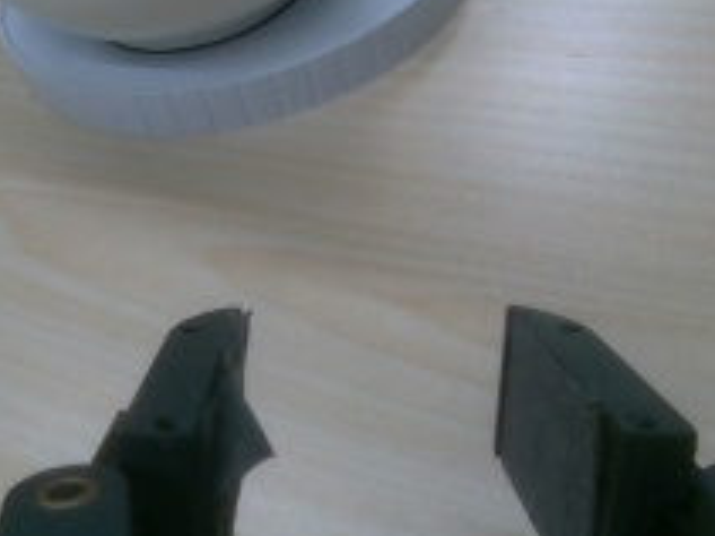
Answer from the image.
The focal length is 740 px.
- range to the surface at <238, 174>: 20 centimeters
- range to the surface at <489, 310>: 16 centimeters
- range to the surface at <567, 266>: 17 centimeters
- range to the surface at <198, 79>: 21 centimeters
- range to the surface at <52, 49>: 23 centimeters
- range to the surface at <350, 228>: 18 centimeters
